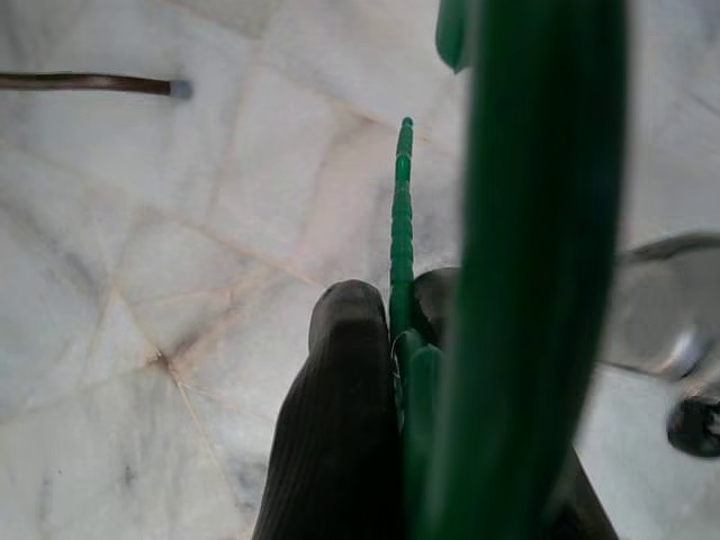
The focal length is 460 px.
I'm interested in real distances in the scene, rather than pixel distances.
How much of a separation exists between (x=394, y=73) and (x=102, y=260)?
0.55 meters

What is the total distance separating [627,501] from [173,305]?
2.379 ft

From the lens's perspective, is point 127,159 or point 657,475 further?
point 127,159

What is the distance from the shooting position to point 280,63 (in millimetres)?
667

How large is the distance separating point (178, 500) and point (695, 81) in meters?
0.98

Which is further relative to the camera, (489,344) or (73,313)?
(73,313)

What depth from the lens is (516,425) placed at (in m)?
0.07

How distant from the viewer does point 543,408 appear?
0.265ft

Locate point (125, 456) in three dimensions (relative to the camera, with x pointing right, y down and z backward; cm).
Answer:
(-40.6, 31.1, -76.6)

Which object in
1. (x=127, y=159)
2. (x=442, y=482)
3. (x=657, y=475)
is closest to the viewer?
(x=442, y=482)

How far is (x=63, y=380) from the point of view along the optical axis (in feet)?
2.55

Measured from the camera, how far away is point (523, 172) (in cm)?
12.9

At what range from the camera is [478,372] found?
8.3cm

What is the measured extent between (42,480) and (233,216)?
59.2 centimetres

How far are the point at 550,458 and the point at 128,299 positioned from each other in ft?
2.59

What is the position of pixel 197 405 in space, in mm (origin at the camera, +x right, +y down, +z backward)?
(-272, 216, -734)

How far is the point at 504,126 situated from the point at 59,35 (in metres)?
0.96

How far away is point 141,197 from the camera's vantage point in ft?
2.40

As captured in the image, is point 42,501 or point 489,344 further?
point 42,501

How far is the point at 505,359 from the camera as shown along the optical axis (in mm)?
88

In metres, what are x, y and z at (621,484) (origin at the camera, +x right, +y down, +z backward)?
(0.354, 0.296, -0.634)

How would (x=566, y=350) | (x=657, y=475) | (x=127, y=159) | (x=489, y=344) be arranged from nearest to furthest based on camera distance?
(x=489, y=344) < (x=566, y=350) < (x=657, y=475) < (x=127, y=159)

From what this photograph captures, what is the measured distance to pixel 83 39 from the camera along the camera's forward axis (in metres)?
0.78
